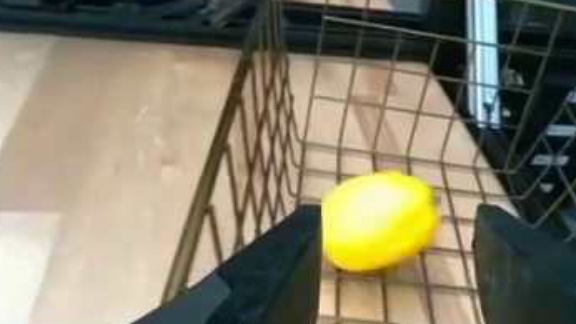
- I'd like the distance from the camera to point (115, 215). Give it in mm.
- 312 mm.
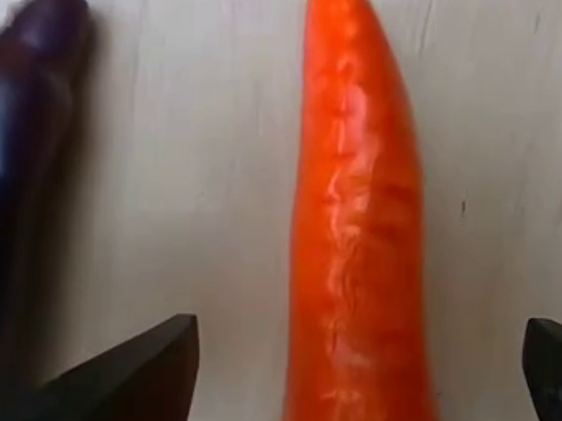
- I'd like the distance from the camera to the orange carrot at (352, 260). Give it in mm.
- 97 mm.
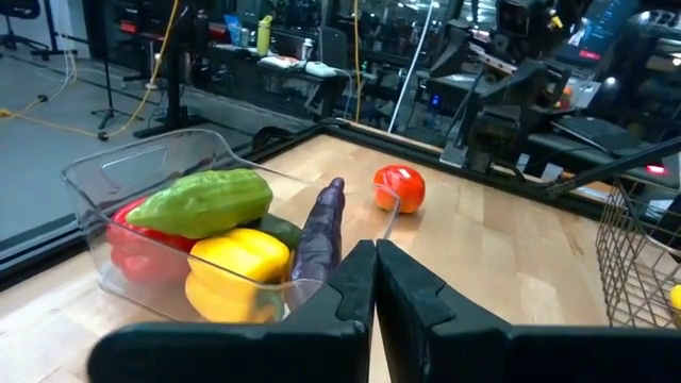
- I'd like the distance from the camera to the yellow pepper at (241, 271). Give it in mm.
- 249 mm.
